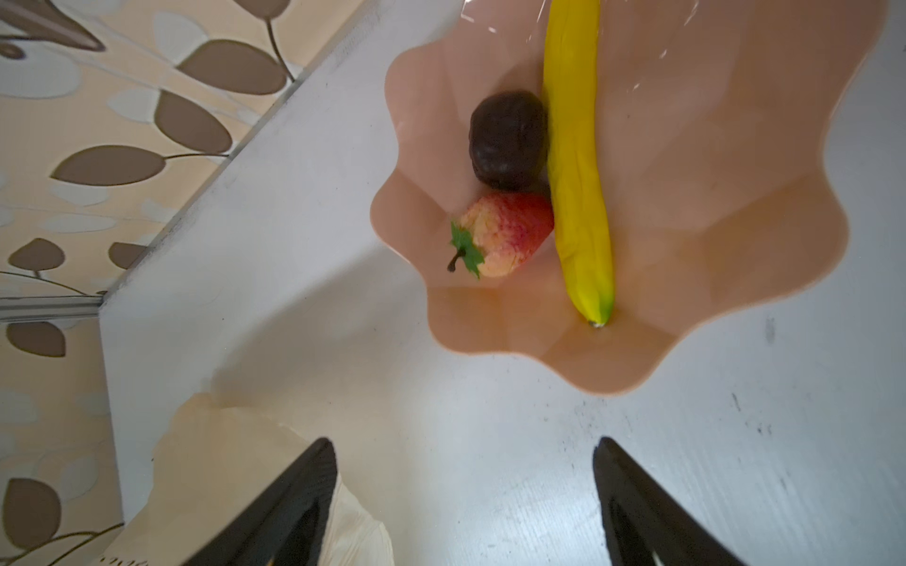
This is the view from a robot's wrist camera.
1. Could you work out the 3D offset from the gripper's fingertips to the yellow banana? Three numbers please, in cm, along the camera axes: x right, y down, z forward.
(6.3, -17.8, 9.0)
